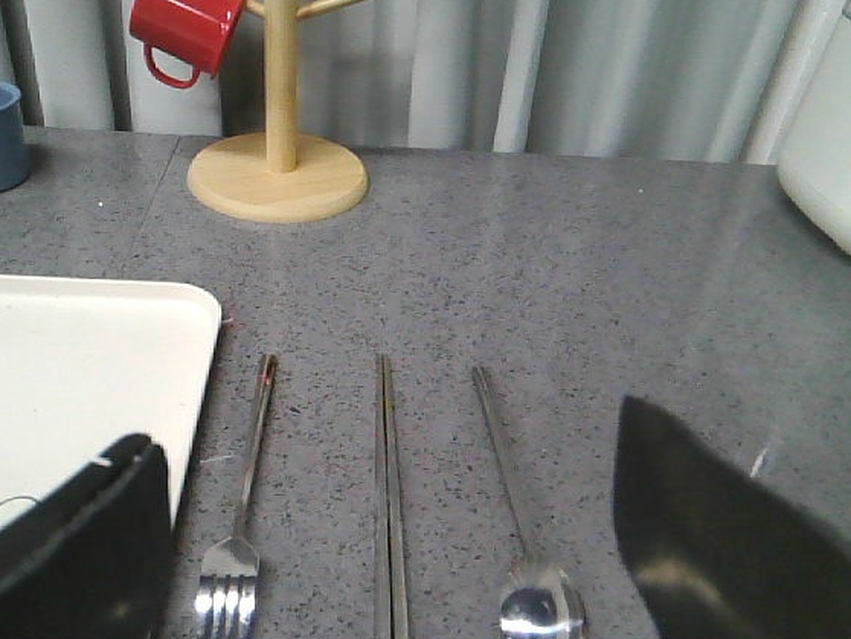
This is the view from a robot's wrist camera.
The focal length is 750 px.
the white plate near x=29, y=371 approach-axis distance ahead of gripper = 27.5 cm
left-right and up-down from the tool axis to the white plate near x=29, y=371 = 20.1 cm left, 12.5 cm down
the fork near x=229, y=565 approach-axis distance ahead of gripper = 16.1 cm
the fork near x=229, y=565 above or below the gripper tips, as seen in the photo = below
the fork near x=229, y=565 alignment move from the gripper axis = 7.0 cm left, 15.8 cm down
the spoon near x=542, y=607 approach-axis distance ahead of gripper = 15.2 cm
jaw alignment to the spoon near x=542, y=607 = 6.3 cm right, 17.2 cm down
